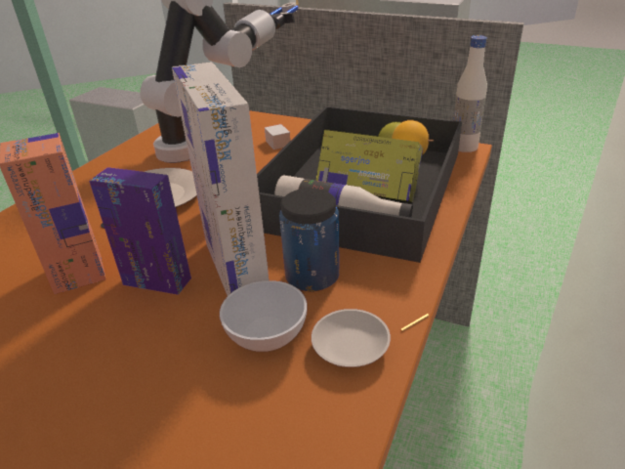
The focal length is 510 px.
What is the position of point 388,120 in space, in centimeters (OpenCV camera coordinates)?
(16.3, -24.5, 109.1)

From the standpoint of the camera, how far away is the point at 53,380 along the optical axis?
62.1 centimetres

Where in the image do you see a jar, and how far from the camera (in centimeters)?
(310,238), 67.2 centimeters

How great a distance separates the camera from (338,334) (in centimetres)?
65.2

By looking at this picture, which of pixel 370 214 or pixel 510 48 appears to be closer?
pixel 370 214

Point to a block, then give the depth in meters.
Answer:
[276,136], 1.118 meters

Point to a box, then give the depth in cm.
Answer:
(143, 229), 68.5 cm

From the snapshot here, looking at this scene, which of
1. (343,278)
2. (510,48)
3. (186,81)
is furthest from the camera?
(510,48)

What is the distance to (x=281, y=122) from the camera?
49.62 inches

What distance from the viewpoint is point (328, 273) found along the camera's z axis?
71.4 centimetres

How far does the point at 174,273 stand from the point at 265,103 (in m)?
0.955

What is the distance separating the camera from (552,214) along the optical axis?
2.246 meters

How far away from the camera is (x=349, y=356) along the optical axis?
24.47 inches

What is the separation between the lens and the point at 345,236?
31.52 inches

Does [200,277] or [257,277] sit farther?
[200,277]

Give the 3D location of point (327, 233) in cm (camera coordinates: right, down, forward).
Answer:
(2.0, -0.2, 67.7)

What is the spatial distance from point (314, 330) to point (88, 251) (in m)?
0.348

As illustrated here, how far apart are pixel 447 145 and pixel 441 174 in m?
0.247

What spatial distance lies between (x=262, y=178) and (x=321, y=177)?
0.349 feet

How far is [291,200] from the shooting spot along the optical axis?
2.256 feet
